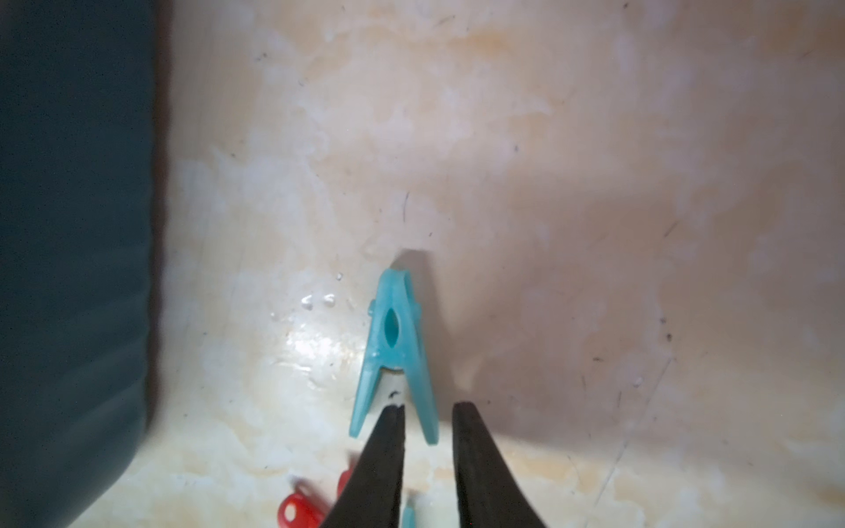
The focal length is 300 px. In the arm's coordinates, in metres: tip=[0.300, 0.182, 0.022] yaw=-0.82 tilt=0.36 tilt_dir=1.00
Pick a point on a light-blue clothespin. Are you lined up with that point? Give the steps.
Light-blue clothespin: at (397, 348)
Going straight down, the gripper lands at: (438, 420)
Gap right in the image ≈ -0.014 m
Gap up in the image ≈ 0.025 m
Image right, in the arm's axes = (cos(yaw), sin(yaw)) = (cos(-0.82), sin(-0.82)) = (0.682, -0.731)
Image up, in the arm's axes = (-sin(yaw), cos(yaw)) = (0.731, 0.682)
Move = gap right × image right + gap up × image up = -0.014 × (0.682, -0.731) + 0.025 × (0.731, 0.682) = (0.009, 0.027) m
Goal = tip + move = (0.300, 0.182) + (0.009, 0.027) = (0.309, 0.209) m
Length of the move = √(0.009² + 0.027²) = 0.028 m
Lined up (within 0.02 m)? 0.028 ≥ 0.02, so no
